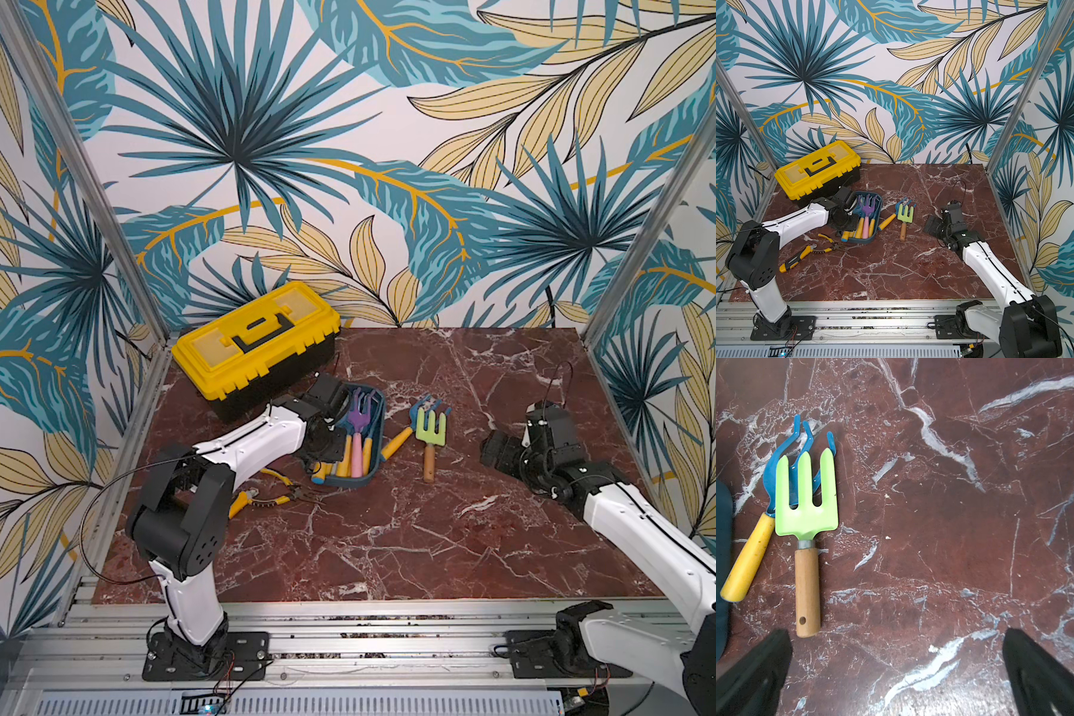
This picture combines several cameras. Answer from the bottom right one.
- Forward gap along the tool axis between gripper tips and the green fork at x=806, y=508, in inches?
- 6.4 inches
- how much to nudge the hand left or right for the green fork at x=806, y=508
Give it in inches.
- 4.0 inches to the left
